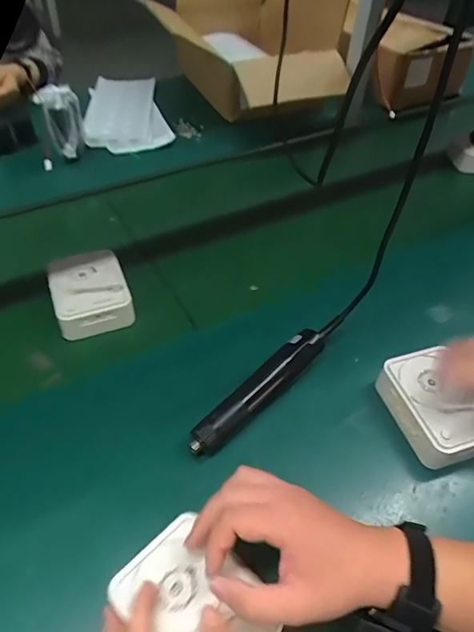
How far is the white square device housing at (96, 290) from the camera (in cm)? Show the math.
Endpoints: (80, 254), (100, 334)
Actual span ≈ 11.6 cm
Span in pixels = √((100 − 80)² + (334 − 254)²) = 82 px
Focal length ≈ 480 px
Distance = focal length × actual span ÷ span in pixels = 480 × 11.6 ÷ 82 = 67.9 cm
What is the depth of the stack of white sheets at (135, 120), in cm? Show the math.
Endpoints: (84, 136), (175, 136)
Actual span ≈ 21.0 cm
Span in pixels = 175 − 84 = 91 px
Distance = focal length × actual span ÷ span in pixels = 480 × 21.0 ÷ 91 = 110.8 cm
